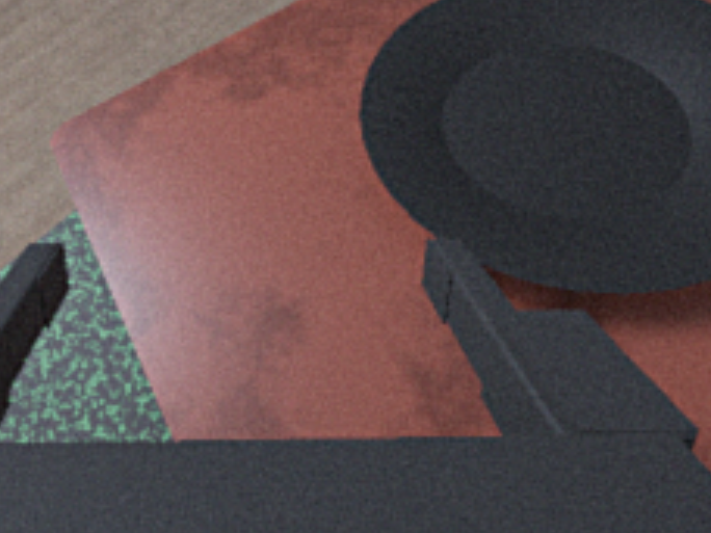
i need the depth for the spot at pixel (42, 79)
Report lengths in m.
1.234 m
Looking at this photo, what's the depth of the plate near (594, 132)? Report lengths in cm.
28.8 cm
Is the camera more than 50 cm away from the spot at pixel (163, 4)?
yes
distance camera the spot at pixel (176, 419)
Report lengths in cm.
23.9 cm
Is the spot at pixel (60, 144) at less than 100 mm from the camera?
no
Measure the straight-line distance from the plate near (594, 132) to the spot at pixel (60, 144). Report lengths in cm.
27.6 cm
